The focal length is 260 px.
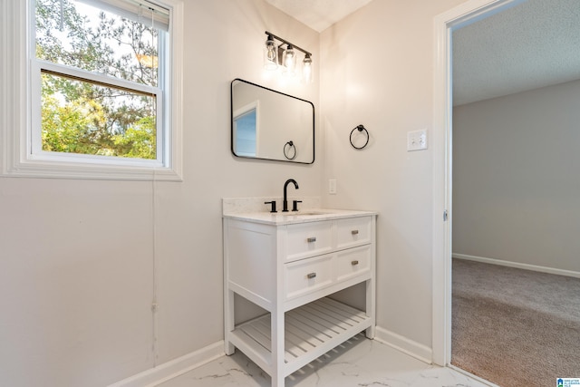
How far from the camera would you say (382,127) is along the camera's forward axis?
1.81m

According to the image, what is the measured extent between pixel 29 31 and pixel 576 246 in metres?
5.18

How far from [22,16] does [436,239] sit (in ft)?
7.59

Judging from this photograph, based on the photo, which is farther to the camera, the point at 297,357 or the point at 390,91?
the point at 390,91

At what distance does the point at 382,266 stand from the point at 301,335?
2.39ft

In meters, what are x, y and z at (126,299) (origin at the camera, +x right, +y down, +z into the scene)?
(-0.84, 0.55, 1.33)

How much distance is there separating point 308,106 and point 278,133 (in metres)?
0.41

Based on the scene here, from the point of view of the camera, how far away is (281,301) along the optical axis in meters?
1.28

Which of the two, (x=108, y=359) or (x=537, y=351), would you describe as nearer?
(x=108, y=359)

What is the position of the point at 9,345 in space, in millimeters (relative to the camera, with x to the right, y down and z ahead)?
(-1168, 634, 1073)

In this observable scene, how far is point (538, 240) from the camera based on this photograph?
3363 mm

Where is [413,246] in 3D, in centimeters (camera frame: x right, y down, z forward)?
(80, 34, 166)

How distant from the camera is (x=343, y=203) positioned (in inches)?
81.5

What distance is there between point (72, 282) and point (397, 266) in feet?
5.96

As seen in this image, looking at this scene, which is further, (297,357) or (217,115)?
(217,115)

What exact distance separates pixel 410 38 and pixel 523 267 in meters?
3.58

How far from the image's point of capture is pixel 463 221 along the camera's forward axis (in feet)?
13.1

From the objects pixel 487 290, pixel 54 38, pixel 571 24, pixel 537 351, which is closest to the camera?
pixel 54 38

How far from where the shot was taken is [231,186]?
5.58 feet

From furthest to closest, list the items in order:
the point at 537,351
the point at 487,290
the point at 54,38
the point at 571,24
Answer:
the point at 487,290
the point at 571,24
the point at 537,351
the point at 54,38

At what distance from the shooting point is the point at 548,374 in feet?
4.74

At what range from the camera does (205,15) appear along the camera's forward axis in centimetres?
157

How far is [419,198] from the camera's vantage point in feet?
5.35
